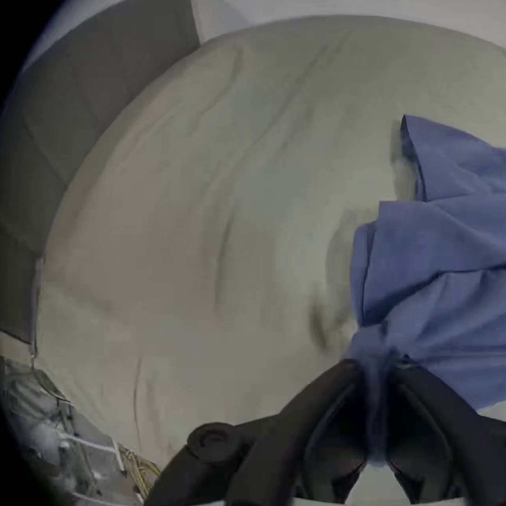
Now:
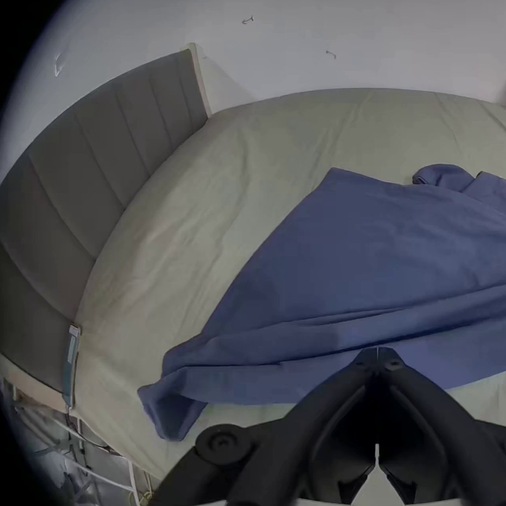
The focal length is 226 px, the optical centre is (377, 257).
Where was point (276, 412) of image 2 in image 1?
[230, 320]
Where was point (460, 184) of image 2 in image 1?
moved
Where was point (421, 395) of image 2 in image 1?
on the gripper
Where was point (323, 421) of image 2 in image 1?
on the gripper
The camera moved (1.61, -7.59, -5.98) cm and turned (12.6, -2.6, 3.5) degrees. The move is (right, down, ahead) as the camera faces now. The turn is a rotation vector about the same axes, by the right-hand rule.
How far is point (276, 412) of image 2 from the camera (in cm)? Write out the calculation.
Same point in image 1: (230, 320)
Lens distortion: too large to triangulate
Depth by eye: about 15.8 cm
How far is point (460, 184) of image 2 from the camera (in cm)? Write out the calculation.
Same point in image 1: it moved, so can't triangulate
Depth by eye: about 33.2 cm
